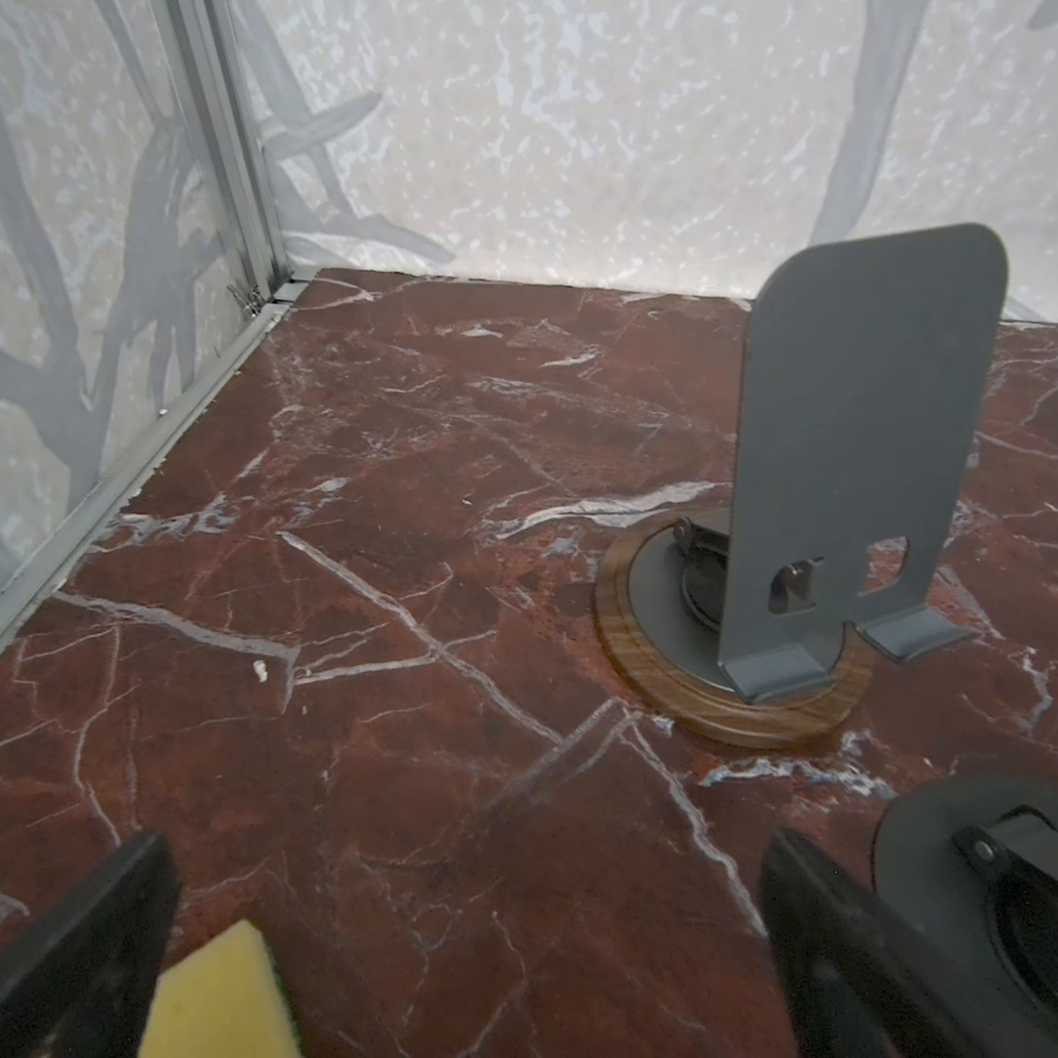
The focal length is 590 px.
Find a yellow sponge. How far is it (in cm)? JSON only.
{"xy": [221, 1011], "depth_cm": 12.9}
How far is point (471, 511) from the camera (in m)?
0.257
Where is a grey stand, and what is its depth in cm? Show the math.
Position in the image: (874, 317)
Endpoints: (787, 694), (839, 244)
Size in pixels = √((839 − 787)² + (694 − 244)²) = 453 px
True size ≈ 9.9 cm
Depth = focal length × true size / size in pixels = 590 × 9.9 / 453 = 12.9 cm
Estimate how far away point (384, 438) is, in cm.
29.2
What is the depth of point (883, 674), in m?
0.200
